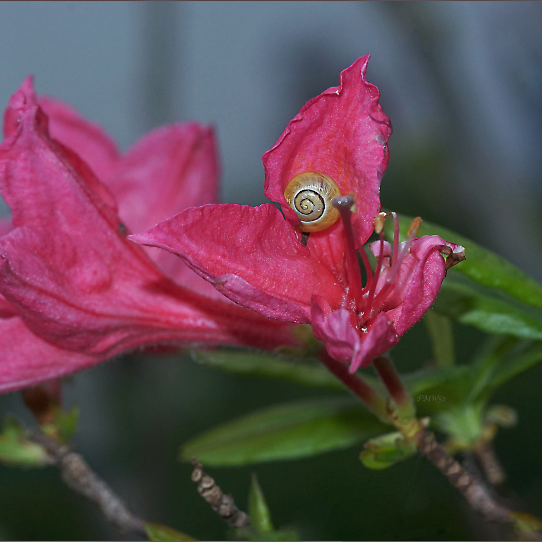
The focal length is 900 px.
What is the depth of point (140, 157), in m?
0.145
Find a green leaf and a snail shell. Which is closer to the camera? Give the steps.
Green leaf: pixel (285, 433), depth ~ 13.8 cm
Snail shell: pixel (312, 200), depth ~ 9.9 cm
Depths: 9.9 < 13.8
Answer: snail shell
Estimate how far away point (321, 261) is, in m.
0.102
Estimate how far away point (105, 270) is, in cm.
11.3
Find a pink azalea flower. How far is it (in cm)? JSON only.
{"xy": [69, 262], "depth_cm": 11.0}
